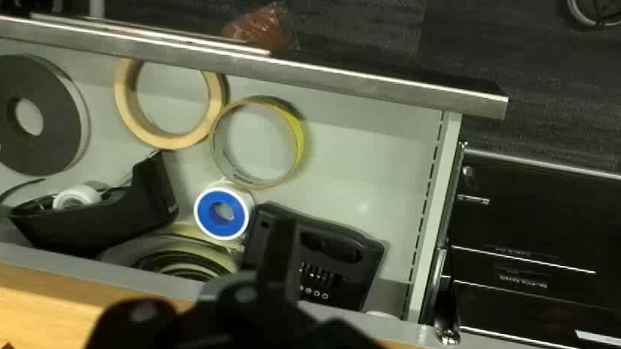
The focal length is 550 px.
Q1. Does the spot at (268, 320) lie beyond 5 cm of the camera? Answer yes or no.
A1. yes

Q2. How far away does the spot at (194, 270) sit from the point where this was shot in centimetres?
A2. around 60.6 cm

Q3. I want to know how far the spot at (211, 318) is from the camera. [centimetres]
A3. around 11.2 cm

